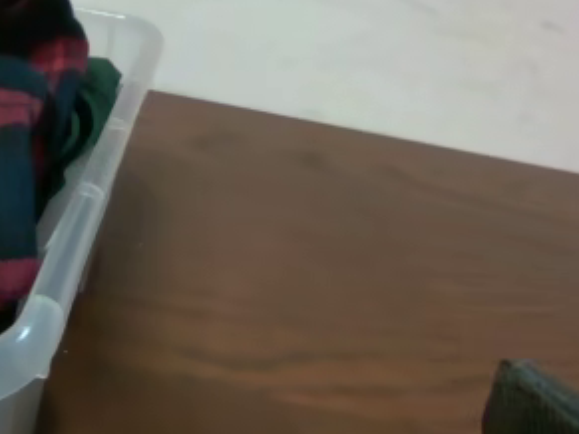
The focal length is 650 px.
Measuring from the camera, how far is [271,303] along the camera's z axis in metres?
0.392

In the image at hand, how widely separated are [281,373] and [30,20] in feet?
0.707

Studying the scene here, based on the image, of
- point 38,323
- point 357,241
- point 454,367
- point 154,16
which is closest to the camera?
point 38,323

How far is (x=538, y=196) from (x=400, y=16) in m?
0.197

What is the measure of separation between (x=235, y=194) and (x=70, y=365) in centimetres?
20.7

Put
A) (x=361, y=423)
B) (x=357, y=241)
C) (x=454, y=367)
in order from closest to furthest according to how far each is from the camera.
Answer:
(x=361, y=423) → (x=454, y=367) → (x=357, y=241)

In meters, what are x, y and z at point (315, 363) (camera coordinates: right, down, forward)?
(0.012, 0.078, 0.361)

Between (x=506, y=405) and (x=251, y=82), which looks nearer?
(x=506, y=405)

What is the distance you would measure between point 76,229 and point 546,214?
18.62 inches

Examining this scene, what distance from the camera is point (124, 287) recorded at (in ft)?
1.205

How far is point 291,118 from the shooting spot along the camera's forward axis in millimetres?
627

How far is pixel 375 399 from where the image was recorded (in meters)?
0.352

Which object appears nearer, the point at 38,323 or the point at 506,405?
the point at 506,405

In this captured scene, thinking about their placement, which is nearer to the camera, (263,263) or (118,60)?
(118,60)

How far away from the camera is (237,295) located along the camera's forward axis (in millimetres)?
389

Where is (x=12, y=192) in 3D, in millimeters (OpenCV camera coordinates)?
(-88, -8, 193)

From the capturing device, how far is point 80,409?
0.957ft

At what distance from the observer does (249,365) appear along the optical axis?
0.345 metres

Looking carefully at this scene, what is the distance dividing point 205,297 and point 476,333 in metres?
0.166

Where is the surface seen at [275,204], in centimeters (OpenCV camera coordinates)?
(-1.2, -1.0, 48.8)

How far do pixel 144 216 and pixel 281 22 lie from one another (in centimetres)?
24.7

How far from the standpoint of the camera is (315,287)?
41.7 centimetres

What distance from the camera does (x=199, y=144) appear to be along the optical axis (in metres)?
0.537
